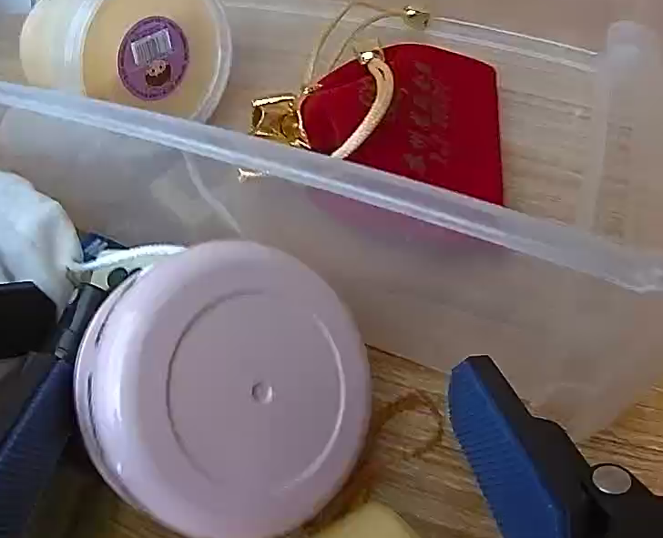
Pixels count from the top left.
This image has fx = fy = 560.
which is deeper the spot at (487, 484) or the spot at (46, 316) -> the spot at (46, 316)
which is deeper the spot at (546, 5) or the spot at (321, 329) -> the spot at (546, 5)
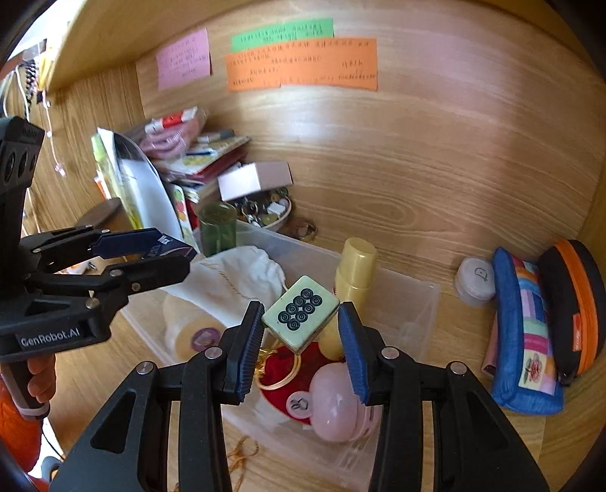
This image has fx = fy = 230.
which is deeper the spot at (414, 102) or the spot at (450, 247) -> the spot at (450, 247)
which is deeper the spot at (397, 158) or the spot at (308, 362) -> the spot at (397, 158)
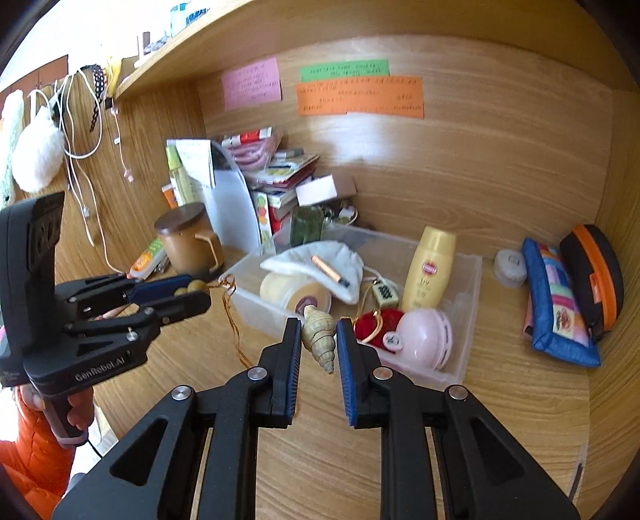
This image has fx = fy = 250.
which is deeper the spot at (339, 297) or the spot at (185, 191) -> the spot at (185, 191)
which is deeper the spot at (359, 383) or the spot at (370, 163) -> the spot at (370, 163)
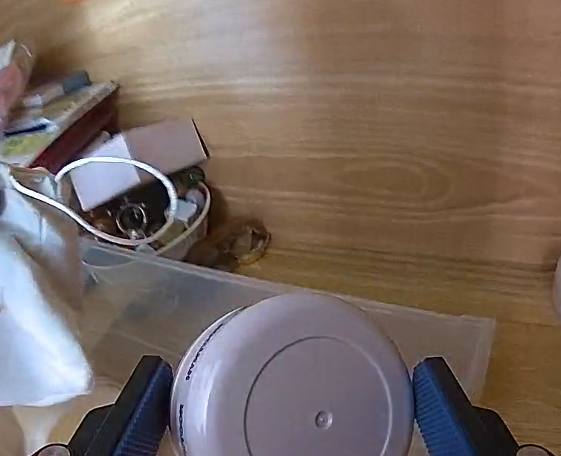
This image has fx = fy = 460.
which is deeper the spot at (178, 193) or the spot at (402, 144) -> the spot at (178, 193)
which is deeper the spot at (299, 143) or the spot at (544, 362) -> the spot at (299, 143)
